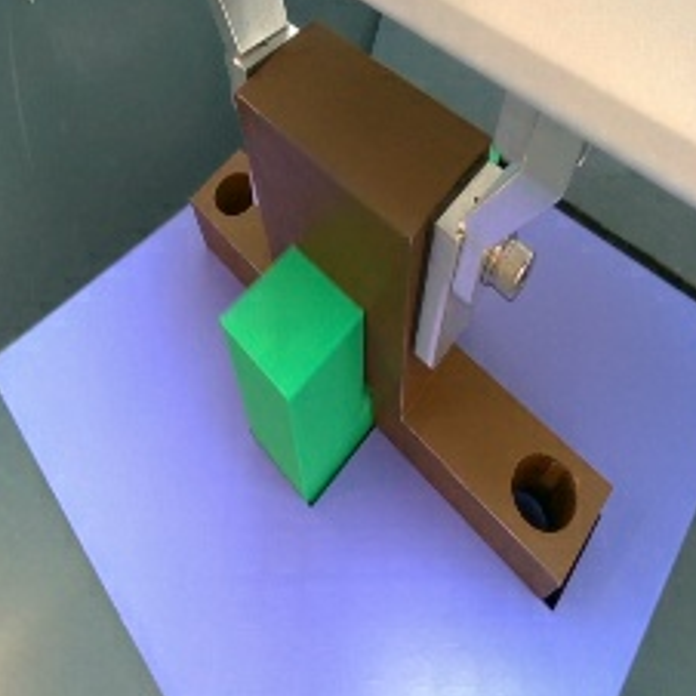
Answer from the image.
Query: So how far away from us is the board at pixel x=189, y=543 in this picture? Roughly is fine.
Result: 0.16 meters
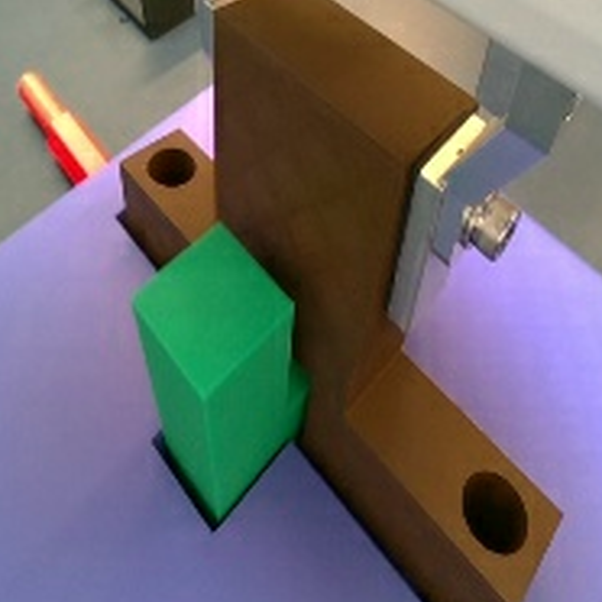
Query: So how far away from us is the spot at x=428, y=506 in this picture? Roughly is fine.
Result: 0.15 meters
